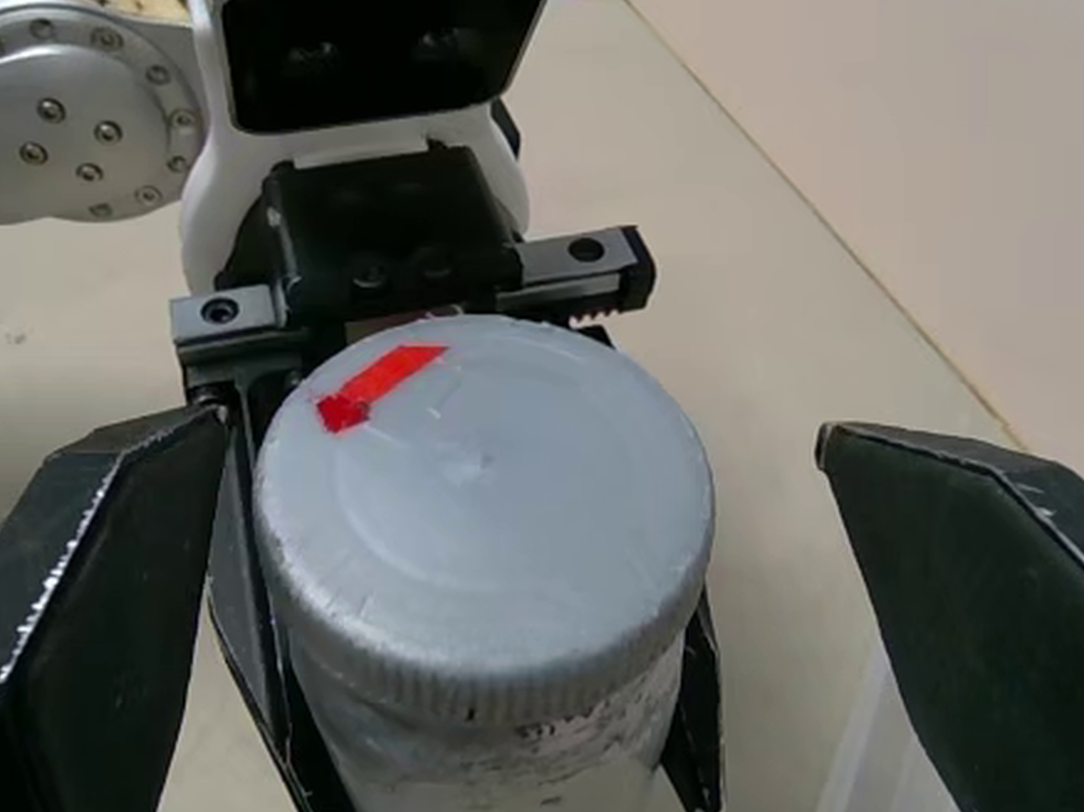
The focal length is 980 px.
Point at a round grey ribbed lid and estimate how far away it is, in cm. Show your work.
Position in the image: (488, 550)
Edges: (258, 519), (711, 519)
Apparent size = 711 - 258 = 453 px
True size ≈ 4.6 cm
Depth = focal length * true size / apparent size = 980 * 4.6 / 453 = 10.0 cm
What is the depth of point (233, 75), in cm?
12.7
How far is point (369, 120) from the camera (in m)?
0.15
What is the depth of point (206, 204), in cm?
16.1
